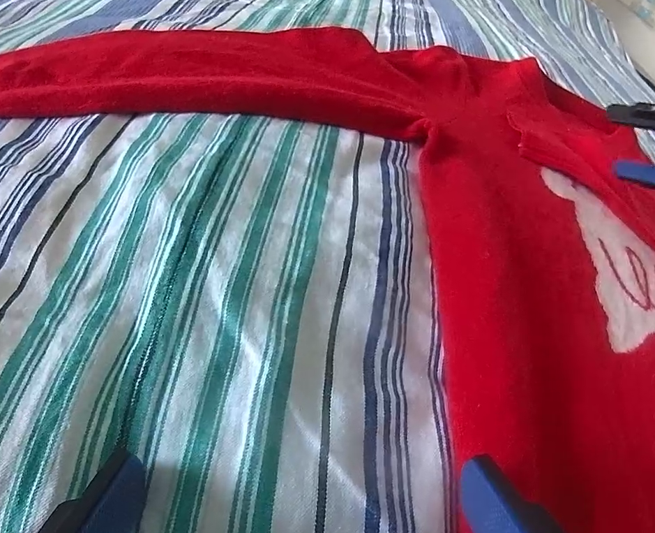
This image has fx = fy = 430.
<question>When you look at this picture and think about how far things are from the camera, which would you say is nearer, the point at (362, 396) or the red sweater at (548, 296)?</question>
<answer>The point at (362, 396), I think.</answer>
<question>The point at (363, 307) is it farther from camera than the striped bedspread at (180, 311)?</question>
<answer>yep</answer>
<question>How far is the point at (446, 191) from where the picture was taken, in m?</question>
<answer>Close to 0.225 m.</answer>
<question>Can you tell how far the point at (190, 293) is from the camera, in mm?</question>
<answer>I'd say 146 mm.</answer>
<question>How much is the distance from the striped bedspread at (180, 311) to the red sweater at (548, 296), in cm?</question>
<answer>It's about 17.4 cm.</answer>
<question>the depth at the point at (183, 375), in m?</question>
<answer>The depth is 0.126 m.</answer>
